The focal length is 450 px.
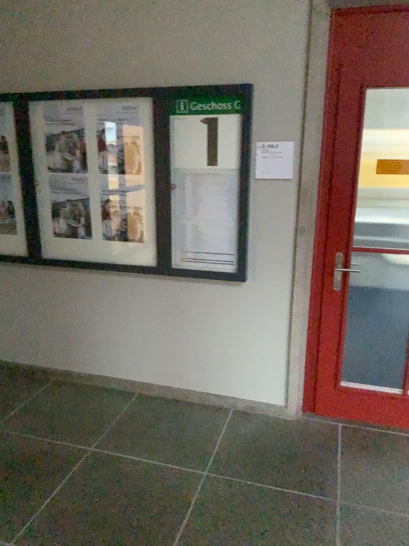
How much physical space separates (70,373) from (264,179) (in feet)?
6.57

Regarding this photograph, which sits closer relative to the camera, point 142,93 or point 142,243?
point 142,93

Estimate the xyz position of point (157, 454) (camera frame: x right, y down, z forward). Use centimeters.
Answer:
(-26, 104, 252)

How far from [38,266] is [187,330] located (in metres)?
1.18

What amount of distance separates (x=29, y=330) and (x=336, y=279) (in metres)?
2.24

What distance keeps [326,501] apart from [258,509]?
343 millimetres

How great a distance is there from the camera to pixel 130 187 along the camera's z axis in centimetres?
289

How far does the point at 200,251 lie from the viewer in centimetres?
285

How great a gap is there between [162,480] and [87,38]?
8.35 feet

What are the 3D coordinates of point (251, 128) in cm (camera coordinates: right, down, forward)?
(27, -79, 259)

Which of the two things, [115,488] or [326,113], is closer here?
[115,488]

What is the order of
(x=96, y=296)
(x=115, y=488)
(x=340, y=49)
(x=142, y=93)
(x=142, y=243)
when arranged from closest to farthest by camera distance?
(x=115, y=488), (x=340, y=49), (x=142, y=93), (x=142, y=243), (x=96, y=296)

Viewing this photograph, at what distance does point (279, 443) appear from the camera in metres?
2.64

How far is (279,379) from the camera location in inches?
115

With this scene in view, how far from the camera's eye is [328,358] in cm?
281

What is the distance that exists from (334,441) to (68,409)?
168 centimetres

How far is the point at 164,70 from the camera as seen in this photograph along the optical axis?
104 inches

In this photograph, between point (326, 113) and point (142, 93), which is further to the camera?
point (142, 93)

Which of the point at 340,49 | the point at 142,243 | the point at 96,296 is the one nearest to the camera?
the point at 340,49

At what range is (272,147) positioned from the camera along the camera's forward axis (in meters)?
2.58

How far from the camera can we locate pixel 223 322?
292 centimetres

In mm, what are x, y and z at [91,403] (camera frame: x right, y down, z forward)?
(-748, 908, 3029)

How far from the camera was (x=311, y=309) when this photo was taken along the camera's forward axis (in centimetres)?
277
